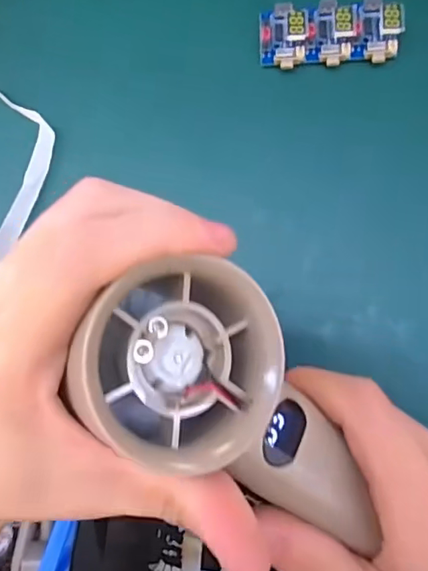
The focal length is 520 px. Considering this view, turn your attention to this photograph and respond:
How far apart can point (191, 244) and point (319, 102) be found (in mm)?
153

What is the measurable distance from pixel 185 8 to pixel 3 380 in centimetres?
21.4

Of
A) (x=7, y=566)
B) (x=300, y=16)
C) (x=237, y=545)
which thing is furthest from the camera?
(x=7, y=566)

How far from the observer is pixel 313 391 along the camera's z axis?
0.579 ft

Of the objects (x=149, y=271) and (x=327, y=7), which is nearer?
(x=149, y=271)

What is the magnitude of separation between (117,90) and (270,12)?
0.288ft

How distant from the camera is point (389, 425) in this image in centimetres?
16.4

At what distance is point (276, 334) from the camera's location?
0.506 feet

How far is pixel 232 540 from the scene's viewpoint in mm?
139

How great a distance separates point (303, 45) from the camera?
24.9 centimetres

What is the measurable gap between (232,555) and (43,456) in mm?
60

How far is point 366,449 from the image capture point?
0.165 m

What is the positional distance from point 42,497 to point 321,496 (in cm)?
8.7

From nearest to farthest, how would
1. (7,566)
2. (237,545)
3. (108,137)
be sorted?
(237,545) → (108,137) → (7,566)

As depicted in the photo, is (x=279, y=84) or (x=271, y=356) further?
(x=279, y=84)

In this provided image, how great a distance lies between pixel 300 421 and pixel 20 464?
0.086 metres

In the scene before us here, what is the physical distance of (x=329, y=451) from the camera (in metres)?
0.171

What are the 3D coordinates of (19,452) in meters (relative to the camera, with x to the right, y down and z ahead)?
(-0.056, 0.048, 0.153)

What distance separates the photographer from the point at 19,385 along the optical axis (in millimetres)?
139

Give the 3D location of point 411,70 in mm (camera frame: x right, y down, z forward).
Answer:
(96, -104, 250)

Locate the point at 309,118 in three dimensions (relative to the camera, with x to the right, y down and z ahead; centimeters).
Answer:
(4.7, -8.2, 25.4)

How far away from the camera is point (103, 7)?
0.269 metres

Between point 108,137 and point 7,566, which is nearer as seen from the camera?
point 108,137
